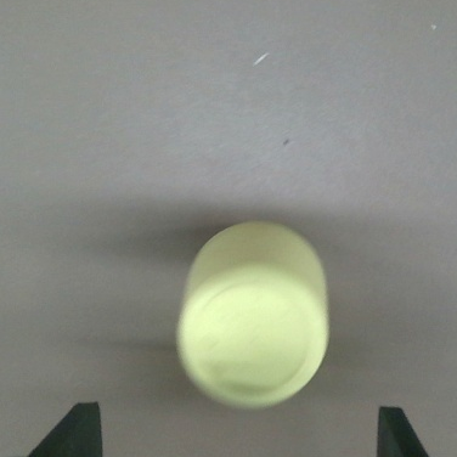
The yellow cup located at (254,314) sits 3.7 cm from the gripper's fingertips.
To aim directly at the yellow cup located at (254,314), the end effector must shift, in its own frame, up.
